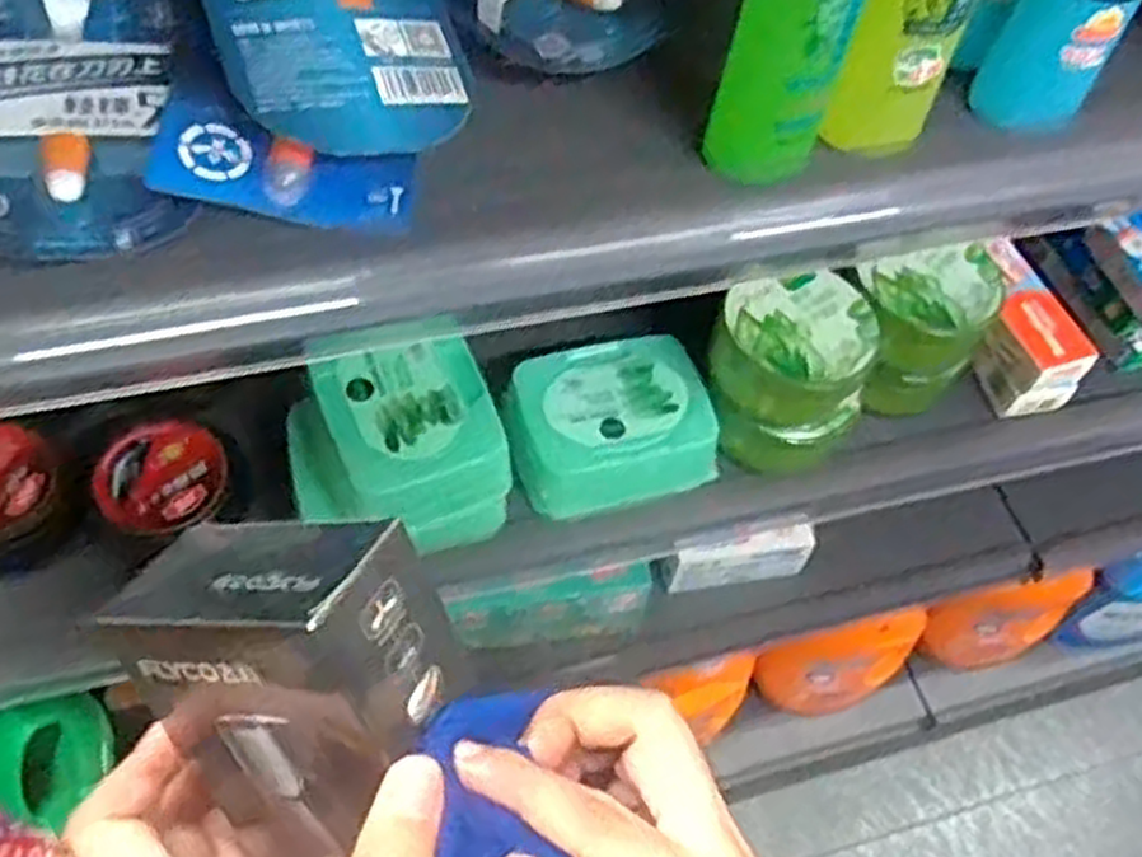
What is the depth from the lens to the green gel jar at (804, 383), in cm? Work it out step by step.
Edges: (794, 275), (793, 470)
Real size across the view ≈ 12.7 cm
Size in the image = sqrt((794 - 793)^2 + (470 - 275)^2) = 195 px
Focal length ≈ 1020 px
Depth = focal length * real size / size in the image = 1020 * 12.7 / 195 = 66.4 cm
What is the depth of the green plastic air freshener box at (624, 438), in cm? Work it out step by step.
Edges: (510, 451), (712, 402)
Real size across the view ≈ 13.4 cm
Size in the image = sqrt((712 - 510)^2 + (451 - 402)^2) = 208 px
Depth = focal length * real size / size in the image = 1020 * 13.4 / 208 = 65.7 cm
